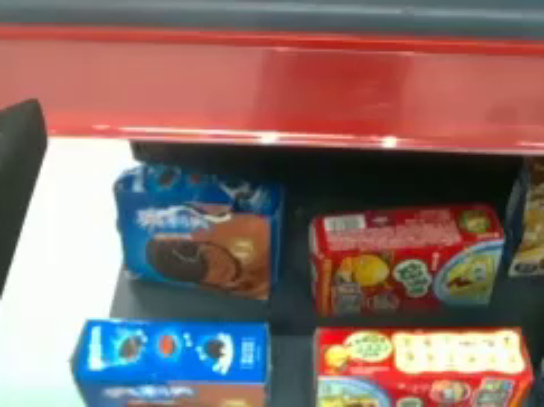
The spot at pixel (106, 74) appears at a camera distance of 225mm.
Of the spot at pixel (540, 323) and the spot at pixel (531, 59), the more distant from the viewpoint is the spot at pixel (540, 323).
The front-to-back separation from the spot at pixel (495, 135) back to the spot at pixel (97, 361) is 240mm.
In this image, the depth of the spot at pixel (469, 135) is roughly 229mm.
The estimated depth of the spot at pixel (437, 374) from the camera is 465mm.
